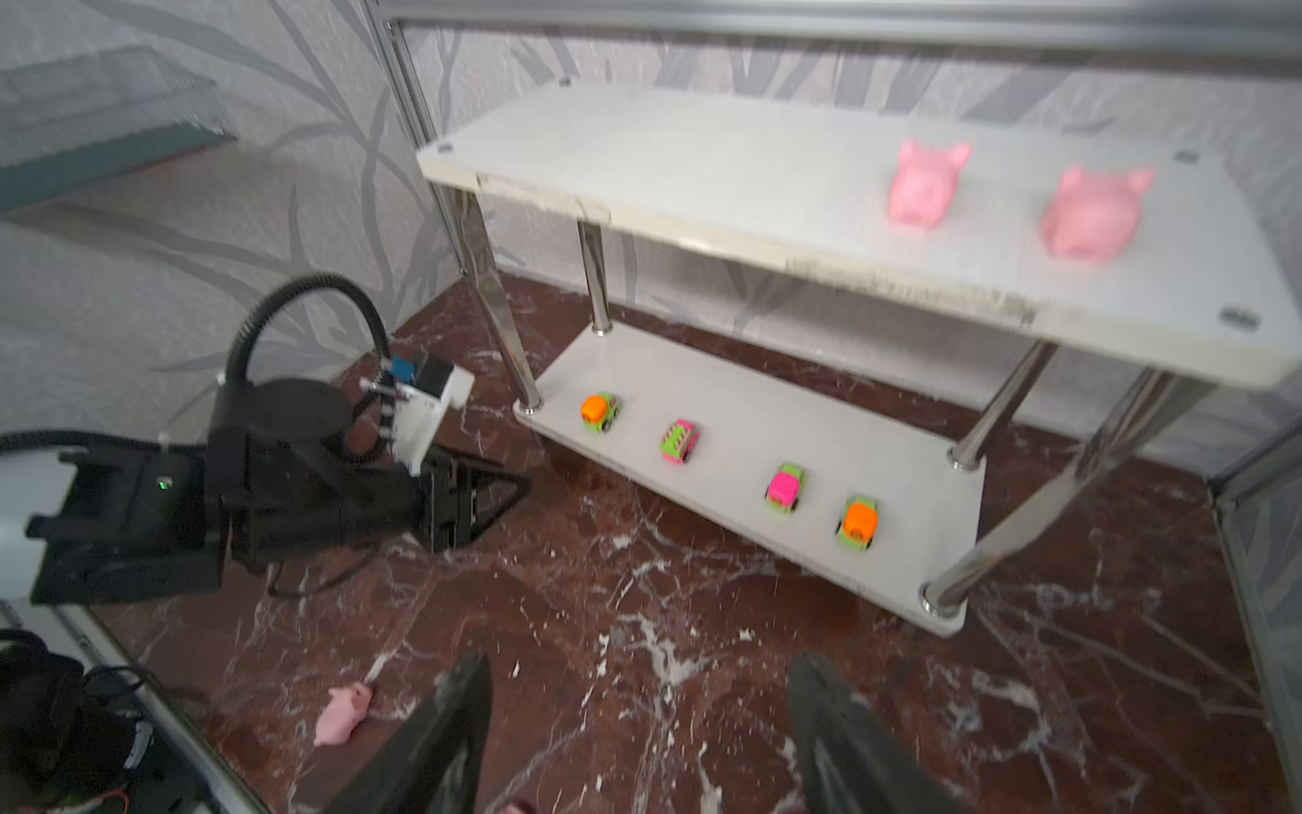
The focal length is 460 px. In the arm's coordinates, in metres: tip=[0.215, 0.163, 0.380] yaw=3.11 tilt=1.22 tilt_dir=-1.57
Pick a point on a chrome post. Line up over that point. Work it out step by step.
Chrome post: at (1164, 394)
Spot straight below the gripper: below the image
Error right in the image ≈ 0.237 m
Error up in the image ≈ 0.117 m
Image right, in the arm's axes = (cos(yaw), sin(yaw)) = (cos(3.11), sin(3.11)) = (-1.000, 0.032)
Image up, in the arm's axes = (-sin(yaw), cos(yaw)) = (-0.032, -1.000)
Move = error right * image right + error up * image up = 0.237 * (-1.000, 0.032) + 0.117 * (-0.032, -1.000) = (-0.241, -0.109) m
Target = tip + move = (0.215, 0.163) + (-0.241, -0.109) = (-0.026, 0.054) m
Length of the move = sqrt((-0.241)^2 + (-0.109)^2) = 0.265 m
Lined up before the move (within 0.02 m)? 0.265 >= 0.02, so no
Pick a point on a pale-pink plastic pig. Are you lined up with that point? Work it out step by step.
Pale-pink plastic pig: at (1096, 210)
Spot straight below the gripper: below the image
Error right in the image ≈ 0.206 m
Error up in the image ≈ 0.169 m
Image right, in the arm's axes = (cos(yaw), sin(yaw)) = (cos(3.11), sin(3.11)) = (-1.000, 0.032)
Image up, in the arm's axes = (-sin(yaw), cos(yaw)) = (-0.032, -1.000)
Move = error right * image right + error up * image up = 0.206 * (-1.000, 0.032) + 0.169 * (-0.032, -1.000) = (-0.211, -0.162) m
Target = tip + move = (0.215, 0.163) + (-0.211, -0.162) = (0.004, 0.001) m
Length of the move = sqrt((-0.211)^2 + (-0.162)^2) = 0.266 m
Lined up (within 0.02 m)? 0.266 >= 0.02, so no
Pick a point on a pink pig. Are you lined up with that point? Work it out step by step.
Pink pig: at (350, 699)
Spot straight below the gripper: below the image
Error right in the image ≈ -0.280 m
Error up in the image ≈ 0.080 m
Image right, in the arm's axes = (cos(yaw), sin(yaw)) = (cos(3.11), sin(3.11)) = (-1.000, 0.032)
Image up, in the arm's axes = (-sin(yaw), cos(yaw)) = (-0.032, -1.000)
Move = error right * image right + error up * image up = -0.280 * (-1.000, 0.032) + 0.080 * (-0.032, -1.000) = (0.277, -0.089) m
Target = tip + move = (0.215, 0.163) + (0.277, -0.089) = (0.492, 0.074) m
Length of the move = sqrt(0.277^2 + (-0.089)^2) = 0.291 m
Lined up (within 0.02 m)? 0.291 >= 0.02, so no
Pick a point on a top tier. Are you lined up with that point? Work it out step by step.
Top tier: at (757, 182)
Spot straight below the gripper: below the image
Error right in the image ≈ 0.080 m
Error up in the image ≈ 0.267 m
Image right, in the arm's axes = (cos(yaw), sin(yaw)) = (cos(3.11), sin(3.11)) = (-1.000, 0.032)
Image up, in the arm's axes = (-sin(yaw), cos(yaw)) = (-0.032, -1.000)
Move = error right * image right + error up * image up = 0.080 * (-1.000, 0.032) + 0.267 * (-0.032, -1.000) = (-0.089, -0.264) m
Target = tip + move = (0.215, 0.163) + (-0.089, -0.264) = (0.126, -0.101) m
Length of the move = sqrt((-0.089)^2 + (-0.264)^2) = 0.279 m
Lined up (within 0.02 m)? 0.279 >= 0.02, so no
